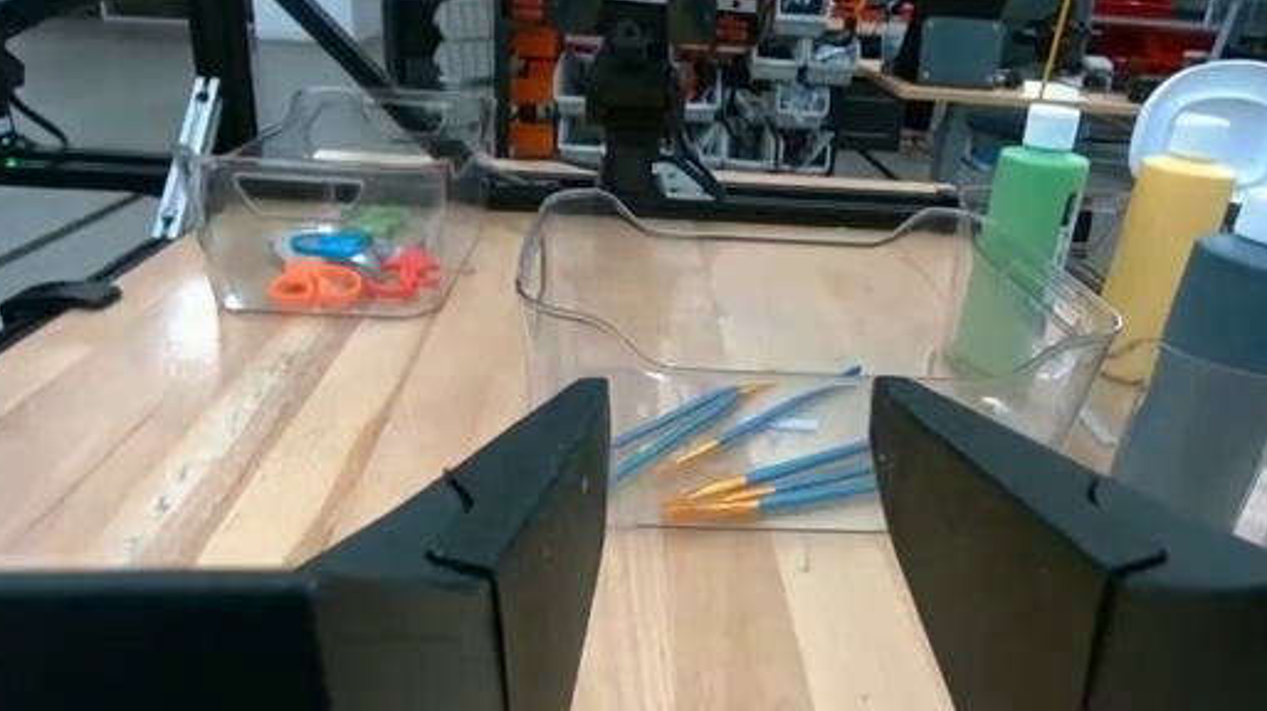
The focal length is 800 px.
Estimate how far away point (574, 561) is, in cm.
8.3
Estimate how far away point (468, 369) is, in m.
0.47
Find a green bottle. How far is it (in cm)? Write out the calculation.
Location: (1043, 171)
Opposite edges: (983, 229), (1064, 250)
Span in pixels = sqrt((1064 - 983)**2 + (250 - 229)**2) = 84 px
Real span ~ 4.7 cm
Distance from the camera = focal length * real span / span in pixels = 800 * 4.7 / 84 = 44.8 cm
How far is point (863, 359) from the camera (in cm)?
52.0
